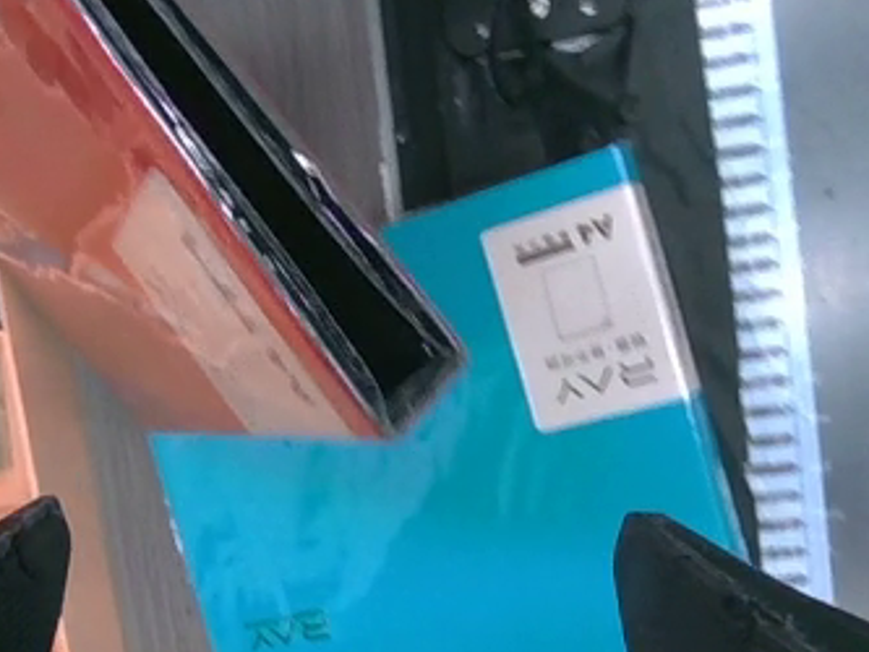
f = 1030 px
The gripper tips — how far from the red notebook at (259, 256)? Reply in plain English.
The red notebook at (259, 256) lies roughly 0.043 m from the fingertips.
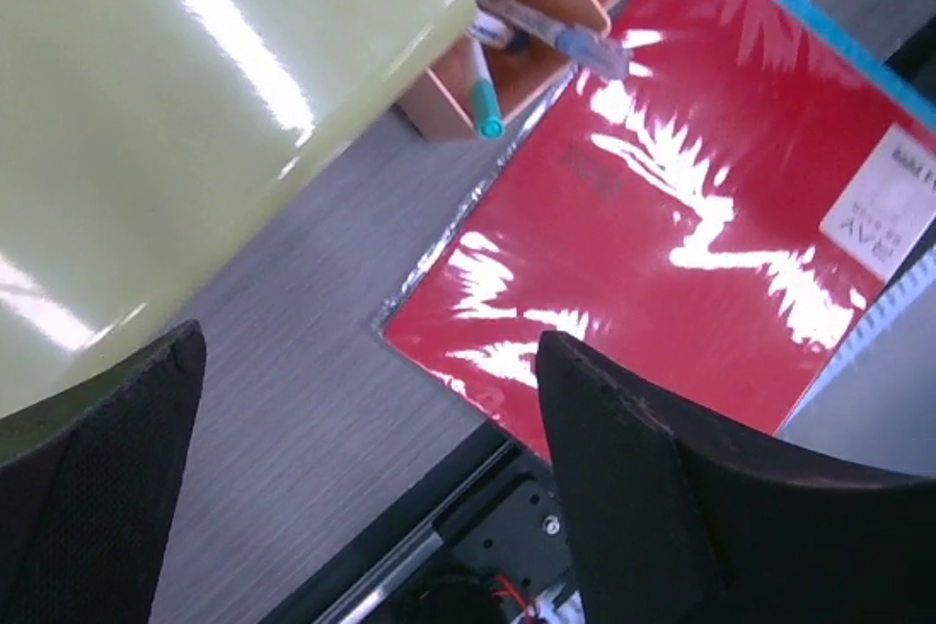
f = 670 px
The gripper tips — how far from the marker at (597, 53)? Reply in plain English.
The marker at (597, 53) lies roughly 0.196 m from the fingertips.
